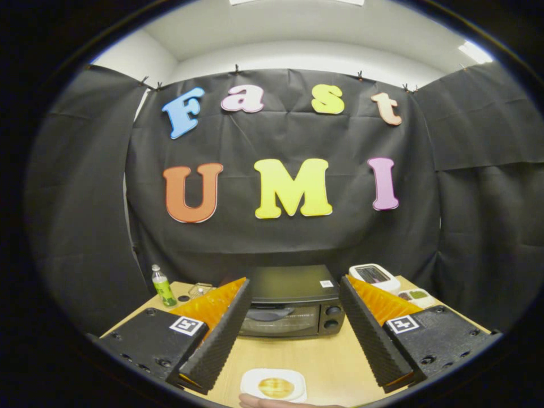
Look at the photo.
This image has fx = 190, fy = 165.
1. So how far away from us is the closed toaster oven in this picture (meters)? Answer in a sentence.
Relative to the camera, the closed toaster oven sits at a depth of 0.354 meters.
